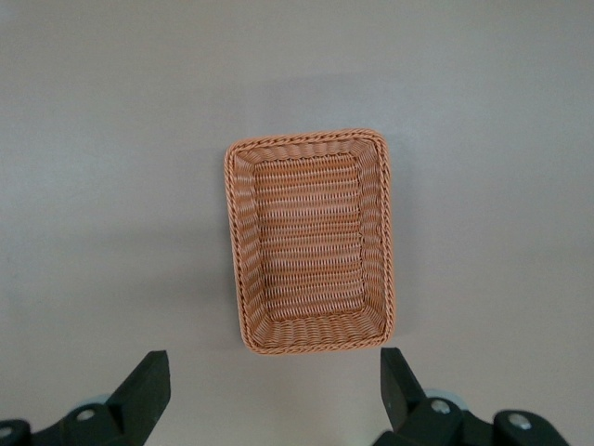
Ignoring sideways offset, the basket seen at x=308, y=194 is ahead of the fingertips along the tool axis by 43.7 cm.
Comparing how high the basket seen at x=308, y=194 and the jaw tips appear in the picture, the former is higher.
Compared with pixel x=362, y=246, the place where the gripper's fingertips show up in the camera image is lower.
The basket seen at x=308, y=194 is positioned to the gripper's right.
